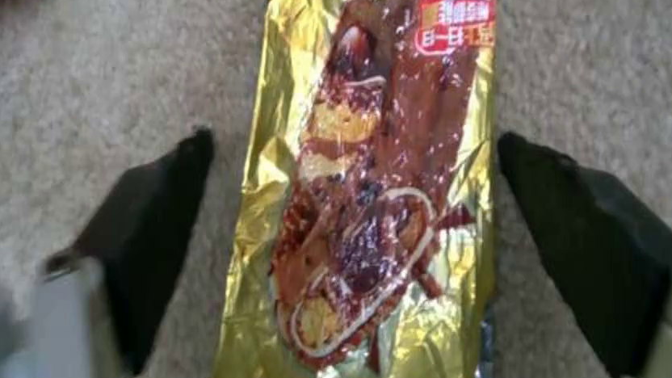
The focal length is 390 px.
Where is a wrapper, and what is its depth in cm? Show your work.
Location: (361, 273)
Opposite edges: (254, 118), (491, 152)
Size in pixels = sqrt((491 - 254)^2 + (152 - 118)^2) = 239 px
Actual size: about 7.1 cm
Depth = focal length * actual size / size in pixels = 390 * 7.1 / 239 = 11.6 cm
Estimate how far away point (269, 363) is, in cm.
10.8
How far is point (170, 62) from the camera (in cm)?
14.4
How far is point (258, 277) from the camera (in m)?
0.113
